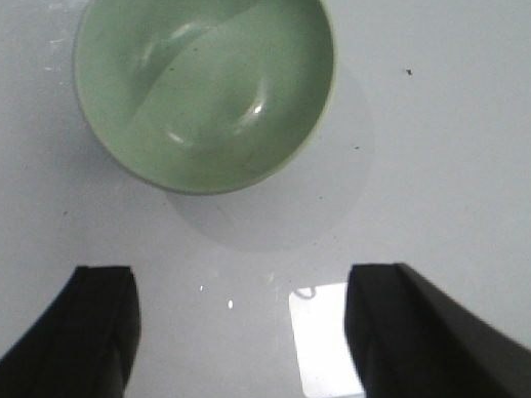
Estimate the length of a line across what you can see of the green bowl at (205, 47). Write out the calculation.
Physical size ~ 13.5 cm
Opposite edges: (75, 64), (333, 64)
Apparent size = 333 - 75 = 258 px
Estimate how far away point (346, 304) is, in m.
0.111
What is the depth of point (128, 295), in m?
0.102
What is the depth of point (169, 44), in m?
0.321
